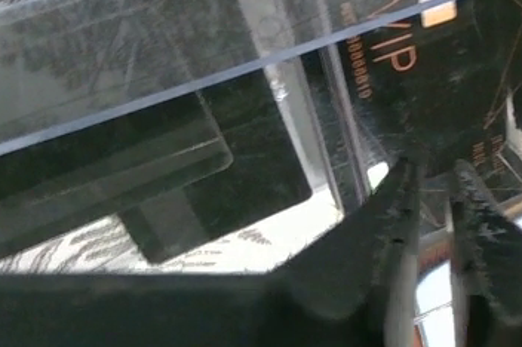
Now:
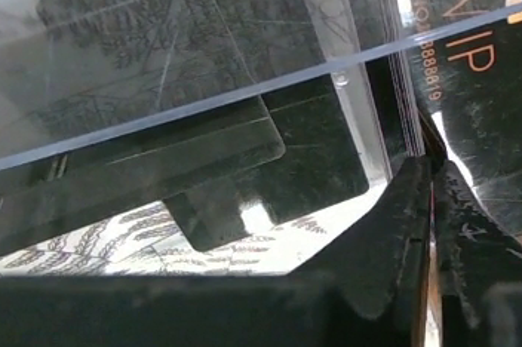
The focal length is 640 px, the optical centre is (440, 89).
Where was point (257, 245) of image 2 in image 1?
[205, 259]
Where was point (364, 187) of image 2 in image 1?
[307, 194]
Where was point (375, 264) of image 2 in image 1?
on the gripper
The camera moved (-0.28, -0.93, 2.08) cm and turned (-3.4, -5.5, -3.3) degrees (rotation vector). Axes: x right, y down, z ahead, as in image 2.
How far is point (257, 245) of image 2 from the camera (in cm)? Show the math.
Same point in image 1: (205, 259)
Lens distortion: small
With the camera's turn undone = (205, 259) rotated by (3.4, 5.5, 3.3) degrees = (267, 203)
Shift in y = 203 - 245 = -42 px
Pixels from centre = 203 - 89 = 114 px
Depth = (focal length * move down - pixels from centre * move ahead) / shift = (640 * (-0.93) - 114 * 2.08) / (-42) = (-595.2 - 237.12) / (-42) = -832.32 / (-42) = 19.8 cm
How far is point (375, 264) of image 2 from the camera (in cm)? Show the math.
Same point in image 1: it moves with the camera, so can't triangulate
Depth ≈ 8.4 cm
